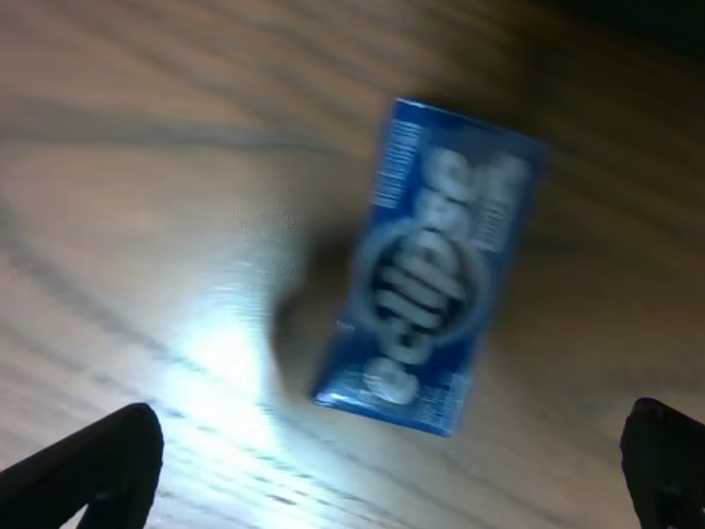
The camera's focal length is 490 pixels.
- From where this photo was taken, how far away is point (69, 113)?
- 14 centimeters, roughly.
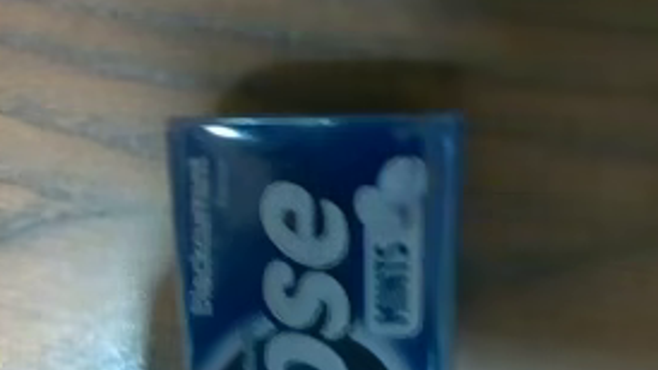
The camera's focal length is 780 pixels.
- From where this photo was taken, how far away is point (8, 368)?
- 13 centimeters, roughly.
